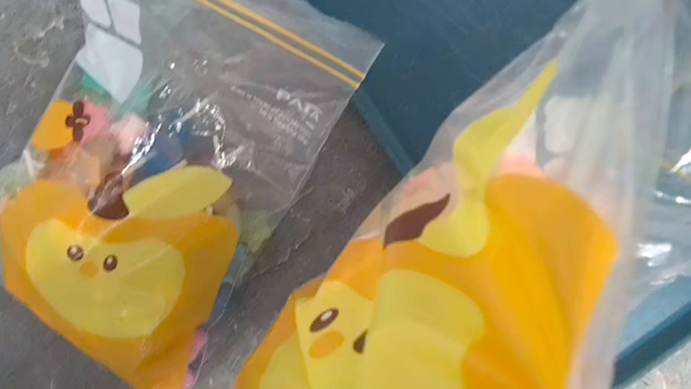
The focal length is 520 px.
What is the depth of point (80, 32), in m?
0.34
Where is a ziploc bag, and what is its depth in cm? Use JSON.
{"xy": [124, 222], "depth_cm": 25.6}
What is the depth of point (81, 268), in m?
0.26
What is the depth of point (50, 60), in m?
0.33
